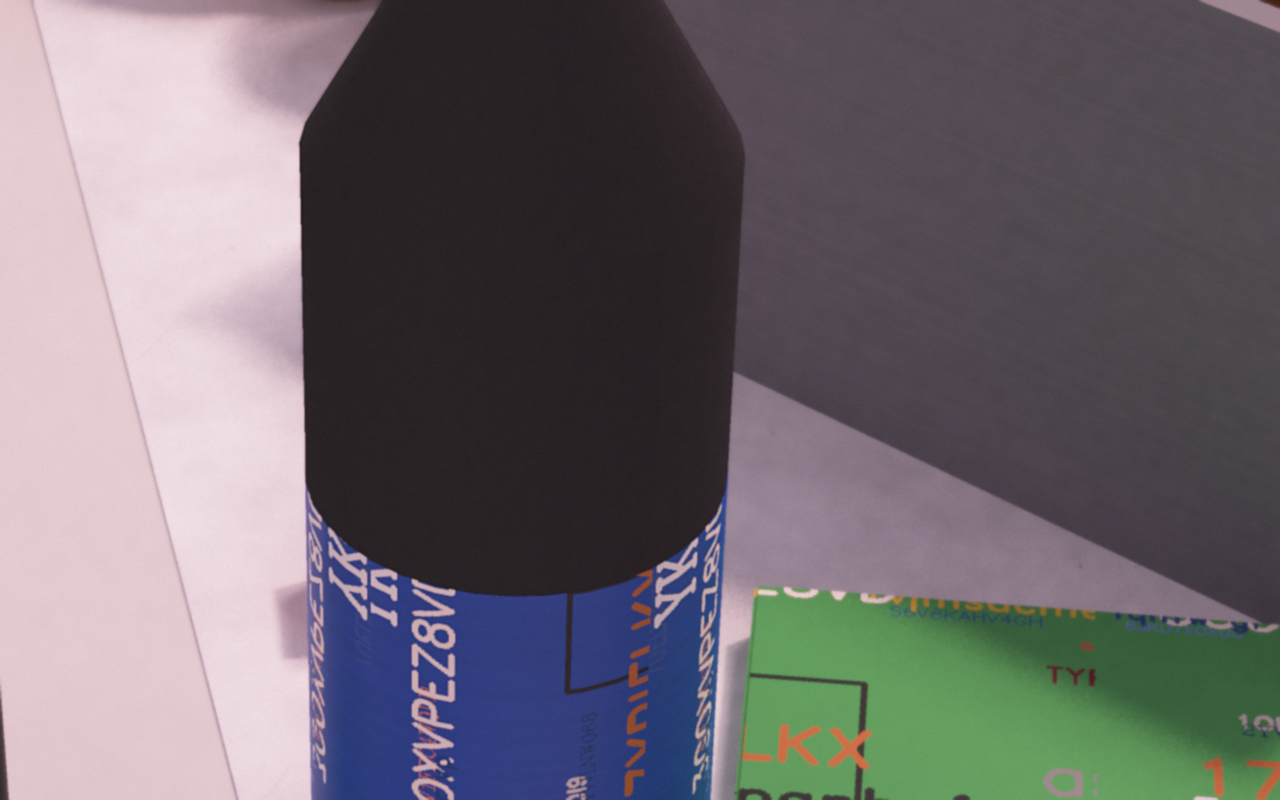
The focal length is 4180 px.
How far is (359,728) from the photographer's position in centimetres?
87.1

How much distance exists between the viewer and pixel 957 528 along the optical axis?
111.3cm

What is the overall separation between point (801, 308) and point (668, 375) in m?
0.326

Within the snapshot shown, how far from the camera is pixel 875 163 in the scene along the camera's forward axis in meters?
1.098

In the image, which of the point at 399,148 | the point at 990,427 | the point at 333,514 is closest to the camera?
the point at 399,148

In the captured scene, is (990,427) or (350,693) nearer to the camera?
(350,693)

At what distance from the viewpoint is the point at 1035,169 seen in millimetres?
1063

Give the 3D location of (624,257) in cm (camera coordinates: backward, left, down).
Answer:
(-79.3, 0.3, -2.7)

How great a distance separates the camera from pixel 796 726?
1019 mm

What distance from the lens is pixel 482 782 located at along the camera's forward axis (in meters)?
0.862

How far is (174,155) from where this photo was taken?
125.1 cm

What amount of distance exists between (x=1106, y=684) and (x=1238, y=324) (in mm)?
96

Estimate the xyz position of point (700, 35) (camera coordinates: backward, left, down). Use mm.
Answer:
(-1117, -16, -97)

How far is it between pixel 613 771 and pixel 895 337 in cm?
28.1

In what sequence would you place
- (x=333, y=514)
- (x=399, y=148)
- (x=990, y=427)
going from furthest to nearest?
1. (x=990, y=427)
2. (x=333, y=514)
3. (x=399, y=148)

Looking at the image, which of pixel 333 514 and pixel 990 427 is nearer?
pixel 333 514

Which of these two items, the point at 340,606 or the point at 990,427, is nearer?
the point at 340,606

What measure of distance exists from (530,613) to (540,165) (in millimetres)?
100

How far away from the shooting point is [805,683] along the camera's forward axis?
1032 mm

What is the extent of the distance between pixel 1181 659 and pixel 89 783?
0.272m

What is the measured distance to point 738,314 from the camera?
1.157 meters

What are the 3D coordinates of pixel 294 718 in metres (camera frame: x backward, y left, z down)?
(-1.041, 0.086, 0.079)

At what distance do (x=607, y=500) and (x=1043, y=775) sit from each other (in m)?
0.221
